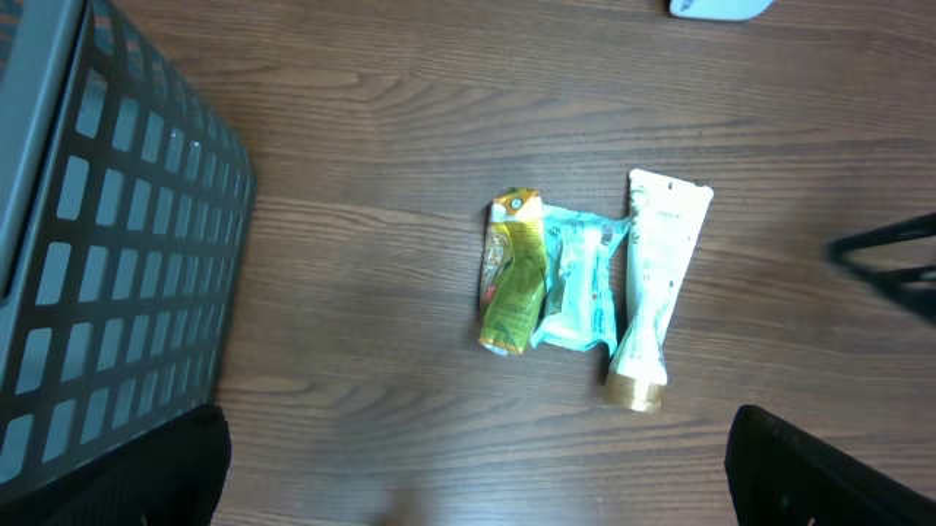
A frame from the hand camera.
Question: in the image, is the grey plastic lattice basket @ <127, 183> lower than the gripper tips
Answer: No.

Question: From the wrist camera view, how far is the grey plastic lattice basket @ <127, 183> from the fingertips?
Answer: Close to 8.9 in.

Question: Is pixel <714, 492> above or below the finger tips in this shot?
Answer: Pixel <714, 492> appears below the finger tips in the shot.

